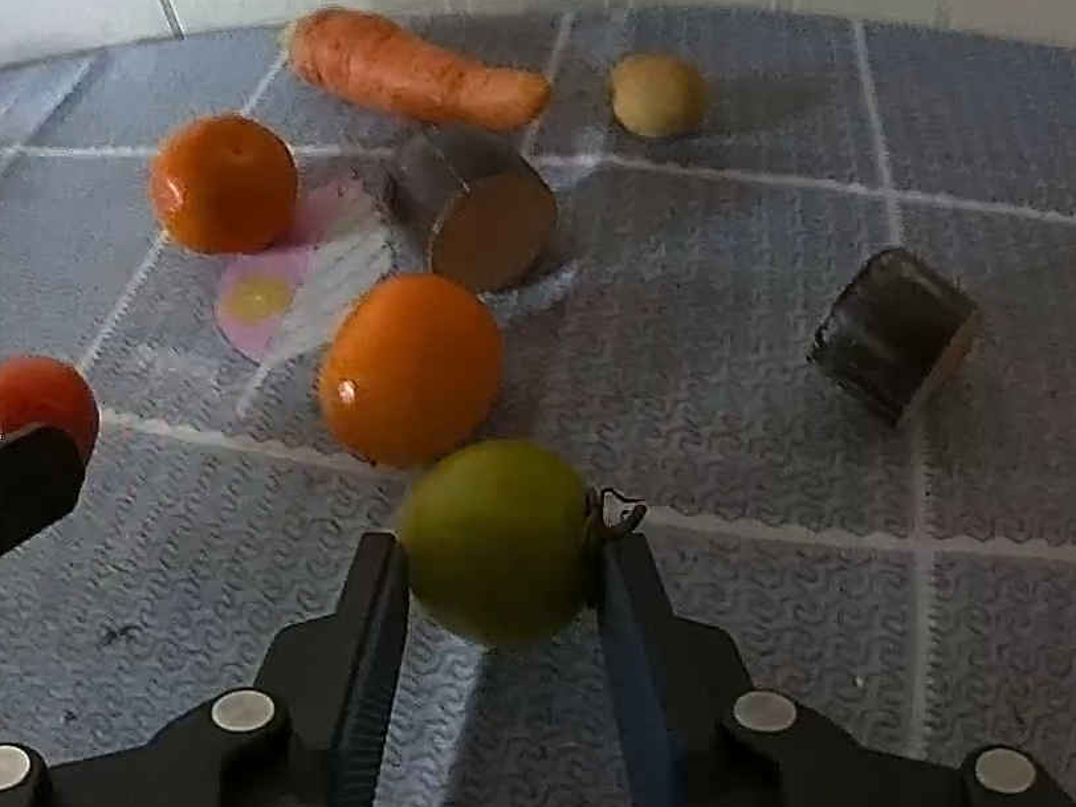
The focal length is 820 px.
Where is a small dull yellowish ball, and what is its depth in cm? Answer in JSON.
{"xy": [661, 93], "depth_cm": 21.9}
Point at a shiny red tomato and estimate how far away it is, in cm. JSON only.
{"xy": [28, 392], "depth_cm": 14.5}
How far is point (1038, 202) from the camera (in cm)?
19.9
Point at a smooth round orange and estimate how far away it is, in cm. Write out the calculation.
Pixel: (411, 374)
Endpoints: (369, 459), (457, 283)
Apparent size = sqrt((457 - 369)^2 + (459 - 283)^2) = 197 px
Physical size: about 4.0 cm
Distance = focal length * physical size / apparent size = 820 * 4.0 / 197 = 16.6 cm
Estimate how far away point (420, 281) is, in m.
0.166
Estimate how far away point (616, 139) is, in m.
0.235
